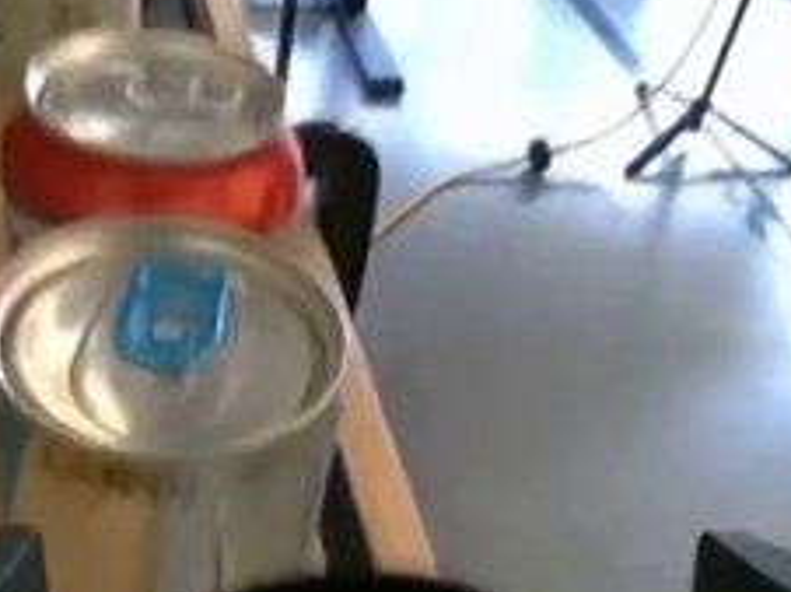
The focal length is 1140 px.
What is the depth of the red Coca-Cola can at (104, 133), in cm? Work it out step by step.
Actual span ≈ 5.8 cm
Endpoints: (3, 138), (290, 126)
Apparent span = √((290 − 3)² + (138 − 126)²) = 287 px
Distance from the camera = focal length × actual span / apparent span = 1140 × 5.8 / 287 = 23.0 cm
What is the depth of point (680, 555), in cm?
154.0
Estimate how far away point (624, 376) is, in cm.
182.3
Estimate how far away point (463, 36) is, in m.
2.708
